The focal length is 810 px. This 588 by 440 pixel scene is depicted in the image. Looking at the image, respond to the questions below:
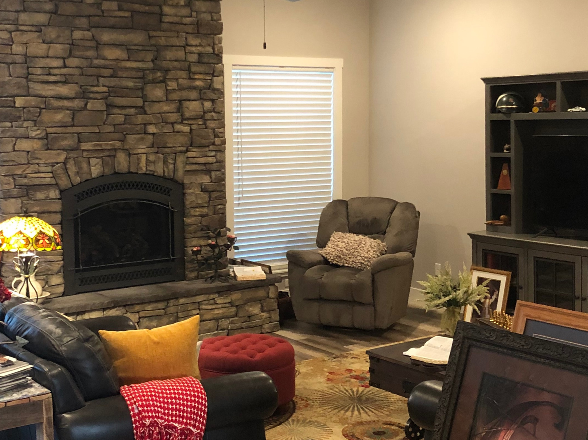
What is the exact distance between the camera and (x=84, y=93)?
20.3 feet

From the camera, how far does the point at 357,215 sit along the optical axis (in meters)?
7.56

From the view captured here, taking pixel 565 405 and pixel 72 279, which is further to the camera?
pixel 72 279

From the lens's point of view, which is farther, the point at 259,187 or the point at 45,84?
the point at 259,187

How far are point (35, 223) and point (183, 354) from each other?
1933mm

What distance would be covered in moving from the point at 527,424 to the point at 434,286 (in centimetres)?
199

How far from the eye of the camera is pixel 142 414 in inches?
126

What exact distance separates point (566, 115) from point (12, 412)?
4.80 meters

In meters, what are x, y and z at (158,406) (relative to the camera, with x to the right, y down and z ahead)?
(-0.55, 0.75, 3.24)

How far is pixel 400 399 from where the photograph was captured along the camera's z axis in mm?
5227

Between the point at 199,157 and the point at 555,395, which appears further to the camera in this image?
the point at 199,157

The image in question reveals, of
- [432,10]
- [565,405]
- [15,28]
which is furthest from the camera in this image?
[432,10]

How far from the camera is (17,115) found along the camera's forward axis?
5918mm

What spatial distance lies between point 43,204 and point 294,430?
107 inches

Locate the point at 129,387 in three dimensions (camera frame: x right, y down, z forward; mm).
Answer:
(-677, 691, 3317)

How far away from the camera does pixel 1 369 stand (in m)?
3.11

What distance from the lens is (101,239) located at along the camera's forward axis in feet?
21.2

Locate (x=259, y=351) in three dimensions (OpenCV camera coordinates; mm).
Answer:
(-204, 782, 4811)

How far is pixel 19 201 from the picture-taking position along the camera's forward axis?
19.6ft

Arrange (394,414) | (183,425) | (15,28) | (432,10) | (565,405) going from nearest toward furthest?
(565,405) → (183,425) → (394,414) → (15,28) → (432,10)

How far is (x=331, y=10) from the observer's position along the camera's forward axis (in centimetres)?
808

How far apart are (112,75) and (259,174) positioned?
1979 mm

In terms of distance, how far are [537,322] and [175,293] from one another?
337cm
